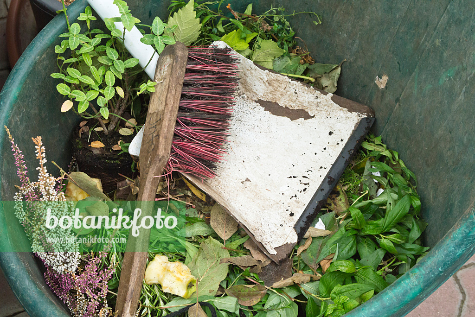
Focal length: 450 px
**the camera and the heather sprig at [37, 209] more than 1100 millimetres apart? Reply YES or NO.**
NO

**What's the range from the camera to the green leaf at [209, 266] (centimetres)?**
roughly 54.0 centimetres

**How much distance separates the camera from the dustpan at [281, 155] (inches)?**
roughly 24.3 inches

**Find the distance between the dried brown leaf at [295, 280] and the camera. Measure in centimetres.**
roughly 53.0 centimetres

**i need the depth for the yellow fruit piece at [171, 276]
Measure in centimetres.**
roughly 52.4 centimetres

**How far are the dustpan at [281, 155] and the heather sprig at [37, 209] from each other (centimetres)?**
roughly 31.4 centimetres

